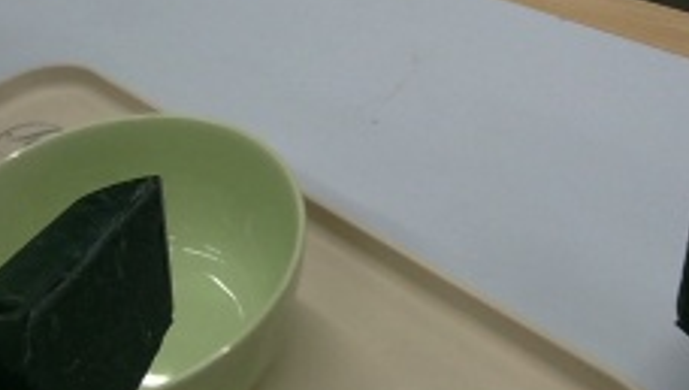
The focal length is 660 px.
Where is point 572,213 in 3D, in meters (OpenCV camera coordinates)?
(0.101, 0.008, 0.286)

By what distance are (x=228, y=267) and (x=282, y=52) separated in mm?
177

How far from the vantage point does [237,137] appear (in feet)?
0.780

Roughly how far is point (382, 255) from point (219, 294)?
0.066 meters

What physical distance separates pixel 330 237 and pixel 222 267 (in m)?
0.047

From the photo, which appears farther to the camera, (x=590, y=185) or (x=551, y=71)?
(x=551, y=71)

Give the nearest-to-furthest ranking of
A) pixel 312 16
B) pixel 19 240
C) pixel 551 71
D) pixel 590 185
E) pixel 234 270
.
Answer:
1. pixel 19 240
2. pixel 234 270
3. pixel 590 185
4. pixel 551 71
5. pixel 312 16

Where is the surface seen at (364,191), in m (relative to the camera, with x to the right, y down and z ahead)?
(0.009, -0.002, 0.303)

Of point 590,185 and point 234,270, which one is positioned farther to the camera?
point 590,185

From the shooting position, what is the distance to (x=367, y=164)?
0.317m

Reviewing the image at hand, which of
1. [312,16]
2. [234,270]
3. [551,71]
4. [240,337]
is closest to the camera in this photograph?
[240,337]

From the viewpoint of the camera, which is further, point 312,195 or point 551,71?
point 551,71

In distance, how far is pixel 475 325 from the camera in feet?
0.797

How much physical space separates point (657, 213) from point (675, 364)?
77mm

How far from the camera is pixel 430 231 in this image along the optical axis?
28.3 centimetres

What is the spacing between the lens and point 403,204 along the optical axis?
29.6cm

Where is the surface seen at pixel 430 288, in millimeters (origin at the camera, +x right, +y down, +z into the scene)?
(33, 36, 254)

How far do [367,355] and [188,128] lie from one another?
0.106m

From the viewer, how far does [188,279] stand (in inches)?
10.51

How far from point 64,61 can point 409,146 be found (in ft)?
0.733

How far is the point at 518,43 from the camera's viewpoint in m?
0.392

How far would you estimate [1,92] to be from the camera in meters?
0.367

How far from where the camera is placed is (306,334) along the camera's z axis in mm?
247
